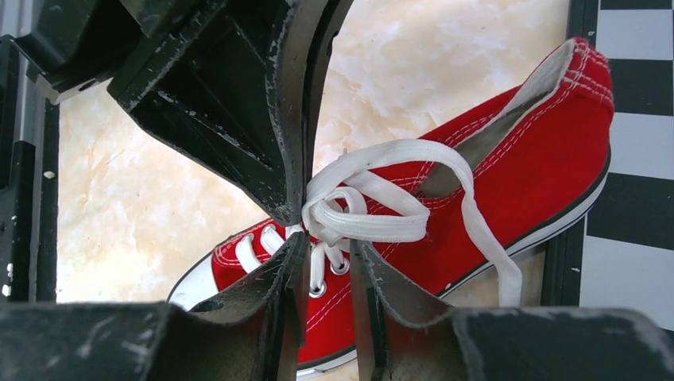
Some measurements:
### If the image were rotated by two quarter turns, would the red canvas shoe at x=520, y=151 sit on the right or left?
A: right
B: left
B

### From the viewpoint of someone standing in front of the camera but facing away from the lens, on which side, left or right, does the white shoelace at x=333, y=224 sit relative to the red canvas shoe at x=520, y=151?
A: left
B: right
A

